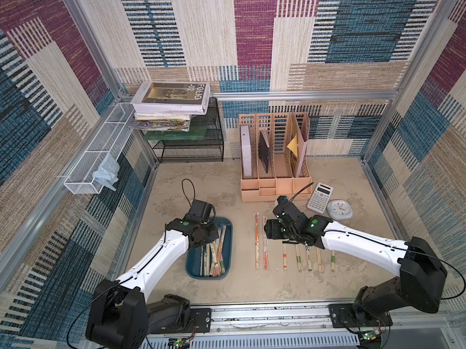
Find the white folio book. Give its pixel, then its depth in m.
(149, 97), 0.842 m
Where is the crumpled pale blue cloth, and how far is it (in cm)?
(109, 167), 71.3 cm
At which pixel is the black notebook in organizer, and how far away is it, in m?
(263, 138), 1.073 m
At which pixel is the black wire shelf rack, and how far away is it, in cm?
(202, 142), 118.0 cm
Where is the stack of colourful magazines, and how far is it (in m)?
(183, 124), 0.817 m
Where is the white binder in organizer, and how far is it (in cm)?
(246, 143), 100.9 cm
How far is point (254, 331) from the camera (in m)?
0.740
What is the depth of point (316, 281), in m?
0.833
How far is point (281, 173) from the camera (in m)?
1.175
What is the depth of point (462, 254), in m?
0.707
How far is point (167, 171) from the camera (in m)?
1.205
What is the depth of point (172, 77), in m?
0.904
